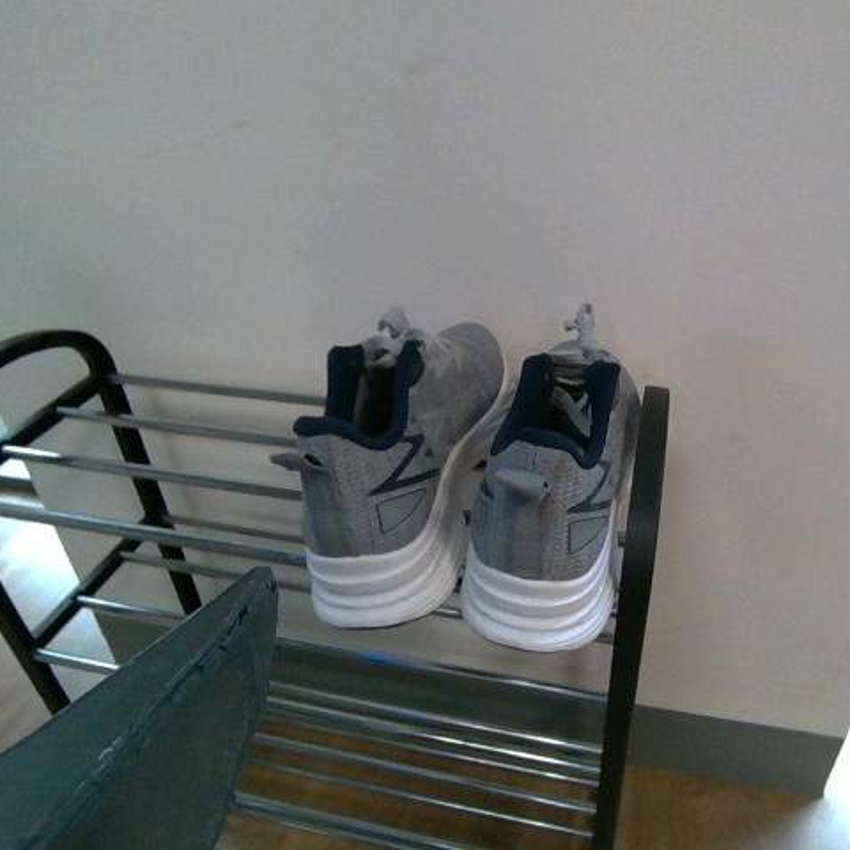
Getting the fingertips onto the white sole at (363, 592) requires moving 0.083 m left, 0.178 m down and 0.192 m forward.
